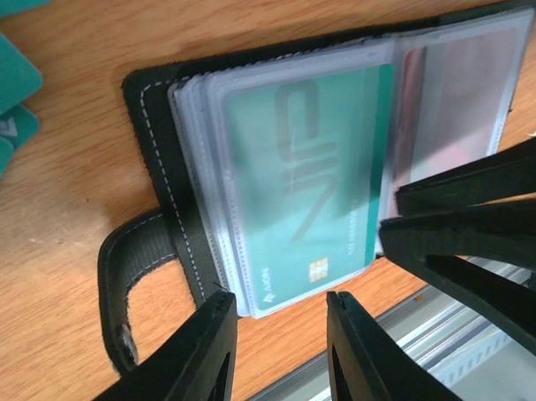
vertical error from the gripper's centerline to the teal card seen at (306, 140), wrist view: Up 3.9cm.
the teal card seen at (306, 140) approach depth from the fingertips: 2.9cm.
